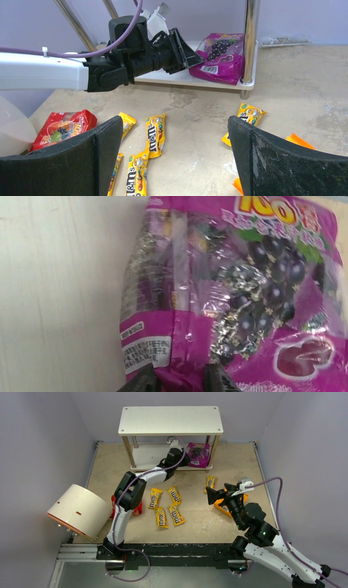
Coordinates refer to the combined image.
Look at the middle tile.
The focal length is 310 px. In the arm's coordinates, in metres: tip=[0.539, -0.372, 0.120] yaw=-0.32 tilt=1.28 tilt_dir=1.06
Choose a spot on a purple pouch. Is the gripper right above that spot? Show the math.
Purple pouch: at (237, 301)
Where the gripper would land: (183, 370)
Error right in the image ~ 0.017 m
Error up in the image ~ 0.032 m
Image right, in the arm's axes = (cos(yaw), sin(yaw)) = (cos(-0.32), sin(-0.32)) = (0.949, -0.315)
Image up, in the arm's axes = (-sin(yaw), cos(yaw)) = (0.315, 0.949)
Move = error right * image right + error up * image up = 0.017 * (0.949, -0.315) + 0.032 * (0.315, 0.949) = (0.026, 0.025) m
Target = tip + move = (0.539, -0.372) + (0.026, 0.025) = (0.565, -0.347) m
Length of the move = sqrt(0.026**2 + 0.025**2) = 0.036 m
Lined up (within 0.02 m)? 0.036 >= 0.02, so no
